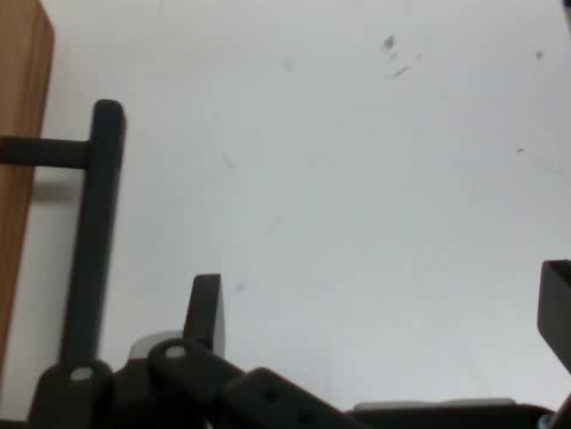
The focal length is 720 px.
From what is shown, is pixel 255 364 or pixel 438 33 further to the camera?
pixel 438 33

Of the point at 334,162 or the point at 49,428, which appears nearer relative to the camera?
the point at 49,428

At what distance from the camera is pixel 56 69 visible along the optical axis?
0.405 meters

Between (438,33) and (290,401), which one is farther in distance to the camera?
(438,33)

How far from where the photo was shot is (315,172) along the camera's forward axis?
0.390 metres

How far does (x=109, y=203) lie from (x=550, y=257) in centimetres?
22.5

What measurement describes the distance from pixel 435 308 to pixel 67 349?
18.1 centimetres

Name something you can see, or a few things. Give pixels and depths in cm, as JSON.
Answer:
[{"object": "handle", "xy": [95, 243], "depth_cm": 30.7}]

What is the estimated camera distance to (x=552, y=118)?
15.92 inches

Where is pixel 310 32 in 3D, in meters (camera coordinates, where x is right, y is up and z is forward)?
(0.014, 0.106, 0.418)

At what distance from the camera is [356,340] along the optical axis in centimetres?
36.2

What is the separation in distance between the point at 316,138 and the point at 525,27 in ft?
0.461

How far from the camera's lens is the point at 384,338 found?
1.192 ft

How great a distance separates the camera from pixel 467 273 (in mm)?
375

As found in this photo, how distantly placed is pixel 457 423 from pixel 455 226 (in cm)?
27.6

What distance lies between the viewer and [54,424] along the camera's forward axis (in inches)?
4.43

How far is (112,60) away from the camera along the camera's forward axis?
16.06 inches

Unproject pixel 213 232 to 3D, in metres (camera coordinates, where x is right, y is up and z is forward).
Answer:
(-0.038, -0.009, 0.378)
